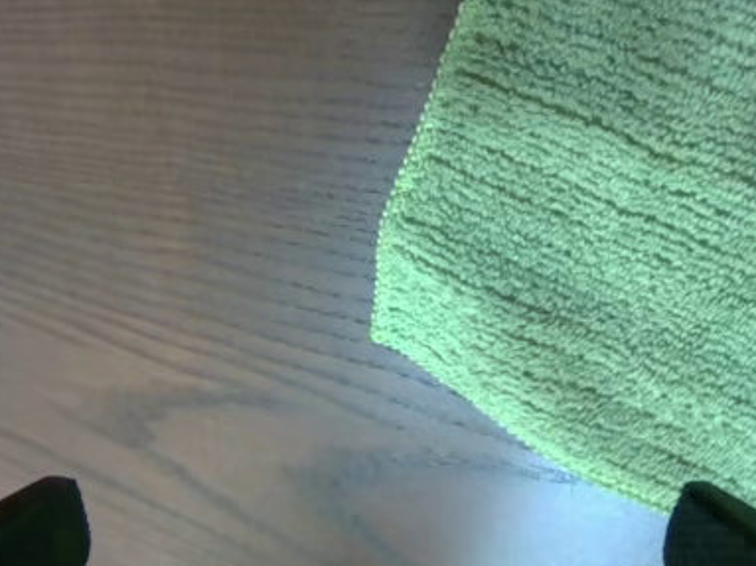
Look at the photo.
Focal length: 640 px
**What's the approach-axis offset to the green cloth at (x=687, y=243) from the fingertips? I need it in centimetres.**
approximately 5.5 centimetres

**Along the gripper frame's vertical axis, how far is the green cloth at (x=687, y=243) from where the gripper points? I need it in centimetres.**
2.1 centimetres up

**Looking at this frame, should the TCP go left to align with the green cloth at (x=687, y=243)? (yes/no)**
no

